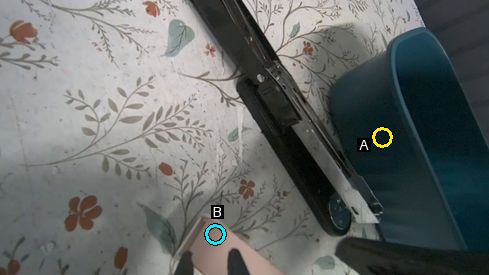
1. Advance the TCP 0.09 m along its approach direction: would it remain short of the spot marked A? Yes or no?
yes
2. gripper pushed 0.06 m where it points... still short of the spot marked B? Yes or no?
no
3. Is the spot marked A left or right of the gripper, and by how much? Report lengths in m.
right: 0.150 m
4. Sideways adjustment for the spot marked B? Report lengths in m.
right: 0.004 m
